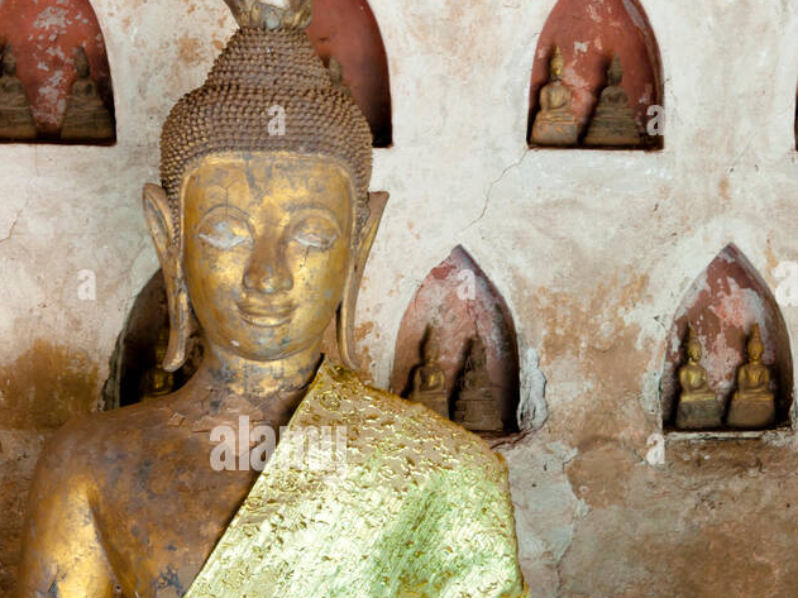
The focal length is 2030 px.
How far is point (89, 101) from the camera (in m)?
4.840
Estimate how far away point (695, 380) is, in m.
4.926
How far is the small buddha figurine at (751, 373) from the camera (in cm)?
492.6
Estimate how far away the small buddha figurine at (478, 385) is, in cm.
490.6
